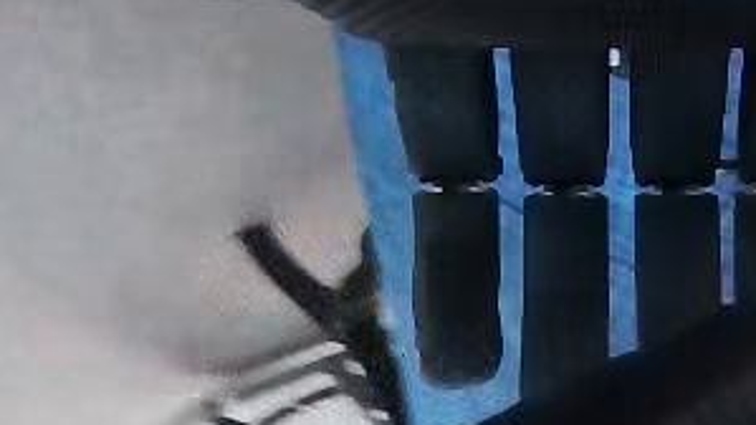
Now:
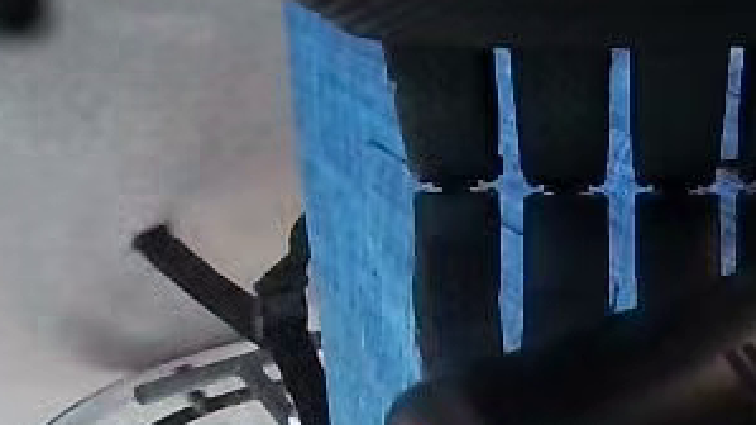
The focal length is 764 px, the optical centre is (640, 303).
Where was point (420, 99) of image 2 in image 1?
on the gripper
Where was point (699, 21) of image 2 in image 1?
on the gripper
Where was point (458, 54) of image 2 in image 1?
on the gripper
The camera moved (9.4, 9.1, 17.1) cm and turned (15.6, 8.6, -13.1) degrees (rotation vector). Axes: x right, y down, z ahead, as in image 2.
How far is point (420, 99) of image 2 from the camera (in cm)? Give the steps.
Same point in image 1: it moves with the camera, so can't triangulate
Depth by eye ≈ 10.6 cm
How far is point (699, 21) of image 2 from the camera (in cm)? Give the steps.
Same point in image 1: it moves with the camera, so can't triangulate
Depth by eye ≈ 7.6 cm
